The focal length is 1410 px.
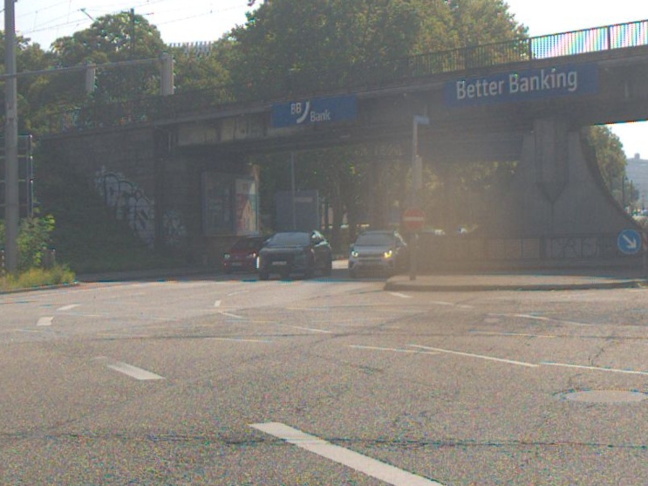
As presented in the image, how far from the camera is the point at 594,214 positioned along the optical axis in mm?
46671

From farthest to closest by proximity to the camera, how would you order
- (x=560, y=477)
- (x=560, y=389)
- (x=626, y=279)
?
1. (x=626, y=279)
2. (x=560, y=389)
3. (x=560, y=477)

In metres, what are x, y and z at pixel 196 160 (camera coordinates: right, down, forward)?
(-5.72, -3.52, 63.10)

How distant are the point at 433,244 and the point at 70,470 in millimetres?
37533

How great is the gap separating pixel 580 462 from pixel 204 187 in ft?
183

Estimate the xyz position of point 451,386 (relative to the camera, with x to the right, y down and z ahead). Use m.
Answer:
(1.04, 1.11, 11.58)

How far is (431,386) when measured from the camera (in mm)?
11569

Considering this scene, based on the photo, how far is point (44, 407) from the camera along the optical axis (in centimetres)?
1098

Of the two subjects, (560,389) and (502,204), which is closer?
(560,389)

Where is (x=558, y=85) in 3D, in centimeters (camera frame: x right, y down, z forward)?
(752, -480, 4536)

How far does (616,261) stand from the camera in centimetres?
4309

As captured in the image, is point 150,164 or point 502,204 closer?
point 502,204

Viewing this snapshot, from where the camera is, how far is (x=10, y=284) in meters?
44.1

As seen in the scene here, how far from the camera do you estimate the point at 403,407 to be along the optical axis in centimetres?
1047

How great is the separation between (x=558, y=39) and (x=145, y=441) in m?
38.5

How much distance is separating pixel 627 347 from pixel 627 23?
29543 millimetres

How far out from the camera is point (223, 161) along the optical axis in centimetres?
7142

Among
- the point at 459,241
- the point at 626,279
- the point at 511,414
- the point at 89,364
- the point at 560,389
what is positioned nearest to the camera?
the point at 511,414

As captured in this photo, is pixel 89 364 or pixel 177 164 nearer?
pixel 89 364

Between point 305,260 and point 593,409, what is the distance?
37.8 m

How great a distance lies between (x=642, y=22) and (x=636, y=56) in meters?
0.98

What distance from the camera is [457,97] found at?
4879 cm

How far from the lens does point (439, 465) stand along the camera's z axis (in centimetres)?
814
